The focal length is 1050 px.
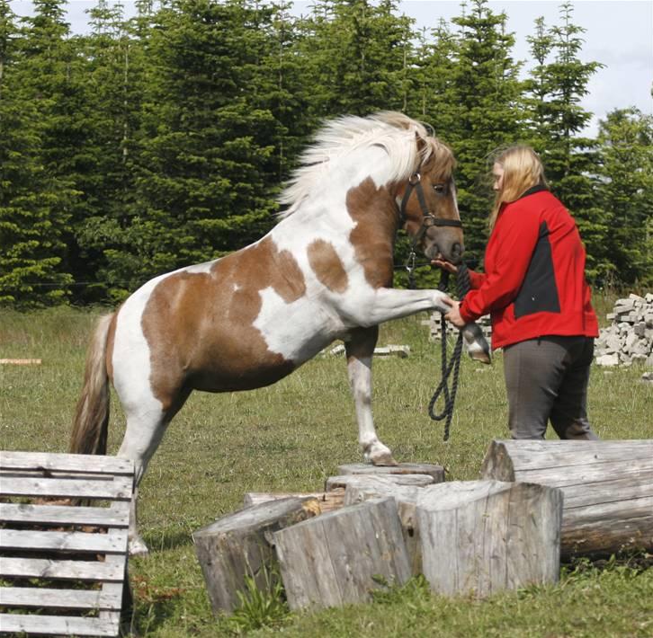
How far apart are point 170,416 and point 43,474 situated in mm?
1717

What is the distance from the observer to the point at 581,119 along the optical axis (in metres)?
37.5

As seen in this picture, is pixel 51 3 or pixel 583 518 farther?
pixel 51 3

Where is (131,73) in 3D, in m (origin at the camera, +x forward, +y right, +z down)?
(45.06, -8.33, -10.52)

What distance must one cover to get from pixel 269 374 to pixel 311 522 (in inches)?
67.1

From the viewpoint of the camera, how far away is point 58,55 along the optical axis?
4587cm

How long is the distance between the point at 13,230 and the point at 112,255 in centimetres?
417

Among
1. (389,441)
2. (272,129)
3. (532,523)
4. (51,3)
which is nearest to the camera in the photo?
(532,523)

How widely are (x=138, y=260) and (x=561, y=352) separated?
115 feet

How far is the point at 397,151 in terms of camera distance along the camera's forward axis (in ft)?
21.5

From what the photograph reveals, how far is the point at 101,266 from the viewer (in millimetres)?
43531

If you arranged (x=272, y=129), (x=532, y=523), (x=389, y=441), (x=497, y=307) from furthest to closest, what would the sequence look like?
(x=272, y=129)
(x=389, y=441)
(x=497, y=307)
(x=532, y=523)

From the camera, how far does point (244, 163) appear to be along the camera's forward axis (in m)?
36.8

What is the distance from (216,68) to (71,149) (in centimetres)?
858

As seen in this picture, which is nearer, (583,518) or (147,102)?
(583,518)

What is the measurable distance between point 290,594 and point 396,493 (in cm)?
86

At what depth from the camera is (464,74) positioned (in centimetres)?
4112

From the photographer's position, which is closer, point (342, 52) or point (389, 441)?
point (389, 441)

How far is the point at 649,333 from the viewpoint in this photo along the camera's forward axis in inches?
803

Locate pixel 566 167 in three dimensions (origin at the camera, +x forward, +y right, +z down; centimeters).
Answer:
(3738, 850, -538)

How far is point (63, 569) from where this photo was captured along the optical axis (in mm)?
5016

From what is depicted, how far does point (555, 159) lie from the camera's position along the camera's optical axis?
122 feet

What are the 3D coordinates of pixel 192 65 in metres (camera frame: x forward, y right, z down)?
(38.00, -4.85, -9.16)
